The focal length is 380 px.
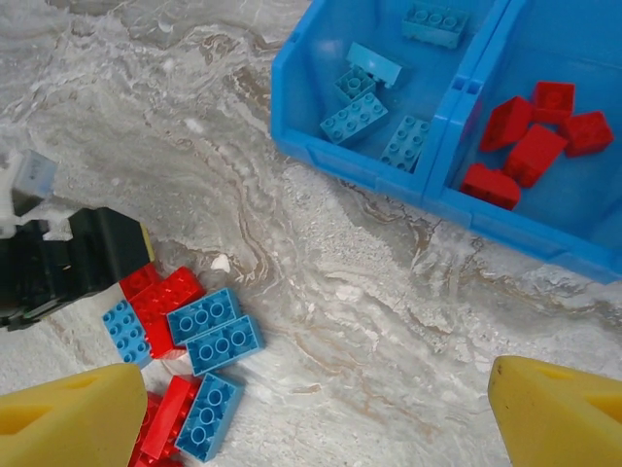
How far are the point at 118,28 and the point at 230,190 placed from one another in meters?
0.34

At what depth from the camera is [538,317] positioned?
1.030 ft

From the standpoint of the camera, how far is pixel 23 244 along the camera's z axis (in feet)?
0.84

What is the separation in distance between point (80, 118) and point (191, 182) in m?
0.21

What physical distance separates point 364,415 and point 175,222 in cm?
27.3

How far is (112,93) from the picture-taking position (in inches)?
19.64

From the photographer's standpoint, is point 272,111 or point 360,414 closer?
point 360,414

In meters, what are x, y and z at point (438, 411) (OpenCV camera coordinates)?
(0.103, 0.144, 0.306)

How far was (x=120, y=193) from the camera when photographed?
0.44 metres

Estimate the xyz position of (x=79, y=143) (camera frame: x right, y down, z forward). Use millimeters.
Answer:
(-299, -116, 482)

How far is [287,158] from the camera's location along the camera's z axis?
0.41 m

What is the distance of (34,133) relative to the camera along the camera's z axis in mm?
503

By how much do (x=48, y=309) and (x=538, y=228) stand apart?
36.8 cm

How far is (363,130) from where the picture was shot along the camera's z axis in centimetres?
38.3

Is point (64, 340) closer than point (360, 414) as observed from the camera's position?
No

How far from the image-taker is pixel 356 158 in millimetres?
333

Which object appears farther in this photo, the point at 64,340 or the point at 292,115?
the point at 64,340

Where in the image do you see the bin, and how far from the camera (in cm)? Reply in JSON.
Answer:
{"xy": [350, 167], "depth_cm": 34.1}
